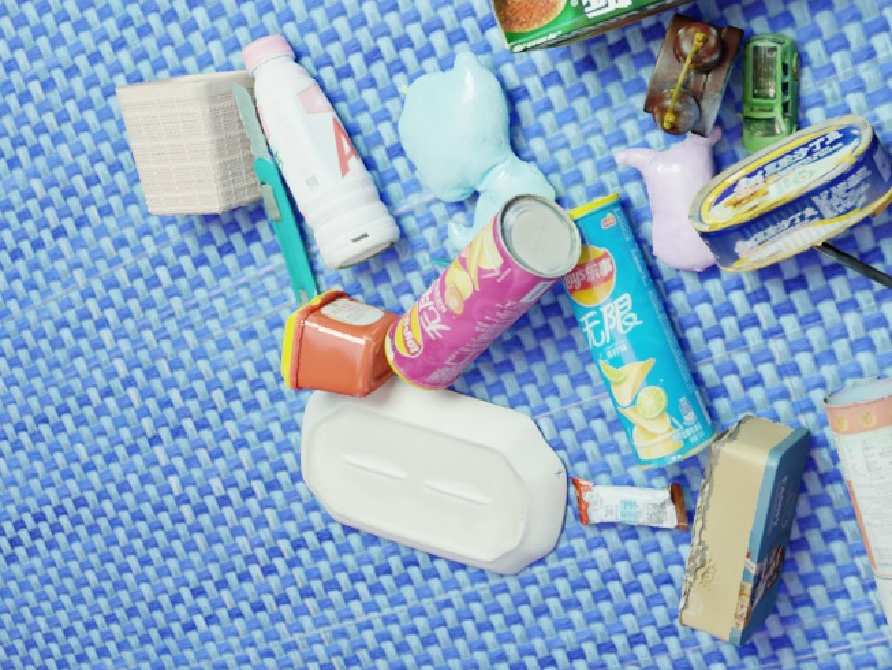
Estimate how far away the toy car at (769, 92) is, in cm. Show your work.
Edge pixels: (769, 32), (769, 145)
Physical size parallel to the image plane: about 8.3 cm
Size in pixels = 145 - 32 = 113 px
Focal length: about 1250 px
Distance = focal length * physical size / size in pixels = 1250 * 8.3 / 113 = 91.8 cm
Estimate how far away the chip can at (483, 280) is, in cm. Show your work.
Edge pixels: (396, 374), (566, 212)
Physical size parallel to the image plane: about 18.4 cm
Size in pixels = sqrt((566 - 396)^2 + (374 - 212)^2) = 235 px
Distance = focal length * physical size / size in pixels = 1250 * 18.4 / 235 = 97.9 cm
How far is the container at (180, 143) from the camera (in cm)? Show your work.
Edge pixels: (188, 76), (188, 214)
Physical size parallel to the image plane: about 11.8 cm
Size in pixels = 214 - 76 = 138 px
Distance = focal length * physical size / size in pixels = 1250 * 11.8 / 138 = 106.9 cm
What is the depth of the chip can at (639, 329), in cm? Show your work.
Edge pixels: (578, 206), (683, 459)
Physical size parallel to the image plane: about 21.5 cm
Size in pixels = sqrt((683 - 578)^2 + (459 - 206)^2) = 274 px
Distance = focal length * physical size / size in pixels = 1250 * 21.5 / 274 = 98.1 cm
